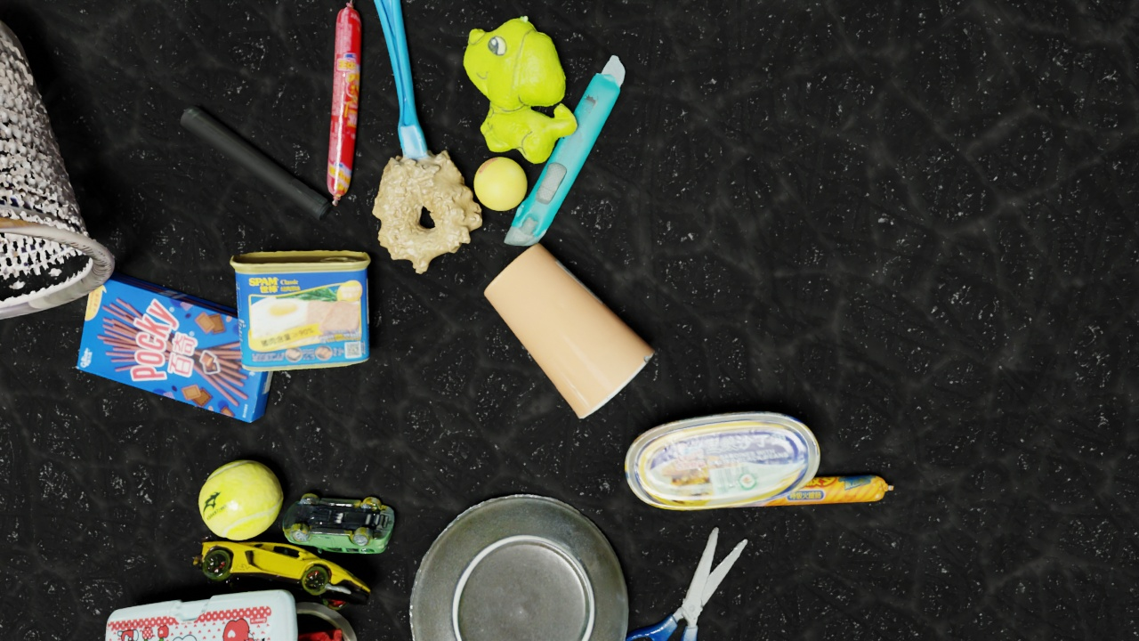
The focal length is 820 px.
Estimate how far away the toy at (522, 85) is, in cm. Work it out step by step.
Endpoints: (504, 22), (541, 163)
True span ≈ 10.8 cm
Span in the image = √((541 - 504)² + (163 - 22)²) = 146 px
Depth = focal length · true span / span in the image = 820 · 10.8 / 146 = 60.7 cm
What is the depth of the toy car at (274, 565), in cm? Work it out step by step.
Endpoints: (201, 550), (369, 590)
True span ≈ 14.7 cm
Span in the image = √((369 - 201)² + (590 - 550)²) = 173 px
Depth = focal length · true span / span in the image = 820 · 14.7 / 173 = 69.7 cm
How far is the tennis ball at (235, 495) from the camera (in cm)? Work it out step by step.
Endpoints: (198, 500), (283, 500)
True span ≈ 7.1 cm
Span in the image = 283 - 198 = 85 px
Depth = focal length · true span / span in the image = 820 · 7.1 / 85 = 68.5 cm
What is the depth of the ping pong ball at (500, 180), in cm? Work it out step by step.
Endpoints: (500, 156), (500, 211)
True span ≈ 4.2 cm
Span in the image = 211 - 156 = 55 px
Depth = focal length · true span / span in the image = 820 · 4.2 / 55 = 62.6 cm
